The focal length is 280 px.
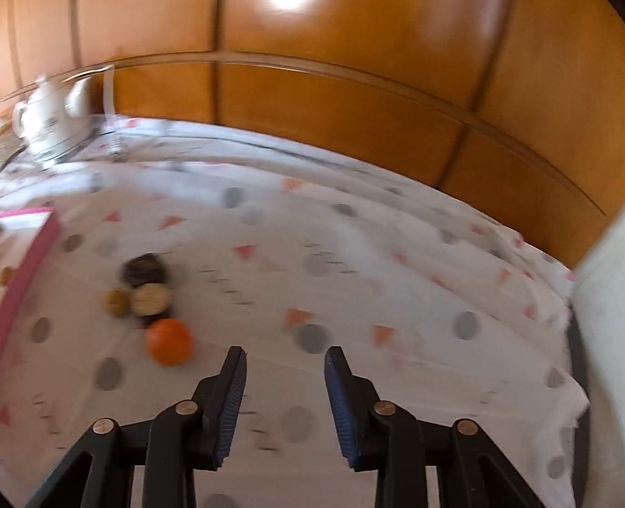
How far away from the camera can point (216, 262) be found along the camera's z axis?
275 mm

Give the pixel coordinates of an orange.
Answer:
(170, 342)

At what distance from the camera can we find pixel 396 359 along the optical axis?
0.785 feet

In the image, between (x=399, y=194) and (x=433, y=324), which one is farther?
(x=399, y=194)

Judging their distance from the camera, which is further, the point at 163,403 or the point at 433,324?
the point at 433,324

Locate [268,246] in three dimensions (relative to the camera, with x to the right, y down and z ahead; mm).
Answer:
(-47, -8, 303)

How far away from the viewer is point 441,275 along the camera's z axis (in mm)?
312

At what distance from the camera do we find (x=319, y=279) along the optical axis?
0.935 ft

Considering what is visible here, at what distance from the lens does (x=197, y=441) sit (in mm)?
60

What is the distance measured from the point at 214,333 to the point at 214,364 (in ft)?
0.09

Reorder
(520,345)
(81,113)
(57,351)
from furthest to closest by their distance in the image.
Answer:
(81,113)
(520,345)
(57,351)

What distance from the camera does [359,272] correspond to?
0.30 m

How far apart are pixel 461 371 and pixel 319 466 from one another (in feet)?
0.55

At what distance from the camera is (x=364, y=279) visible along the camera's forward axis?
296 millimetres

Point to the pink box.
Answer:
(11, 307)

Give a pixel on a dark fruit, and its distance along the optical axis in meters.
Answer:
(147,271), 0.222 meters

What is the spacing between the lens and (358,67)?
31.8 centimetres

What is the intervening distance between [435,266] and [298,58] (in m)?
0.33

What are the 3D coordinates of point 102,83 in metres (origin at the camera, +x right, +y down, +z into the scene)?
(-0.412, -0.367, 0.379)

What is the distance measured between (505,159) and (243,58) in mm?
415
